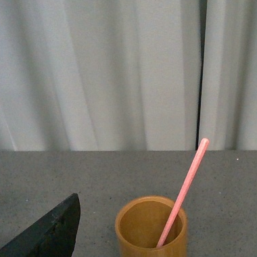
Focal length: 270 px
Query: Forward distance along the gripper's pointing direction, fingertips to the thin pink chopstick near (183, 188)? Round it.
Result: 16cm
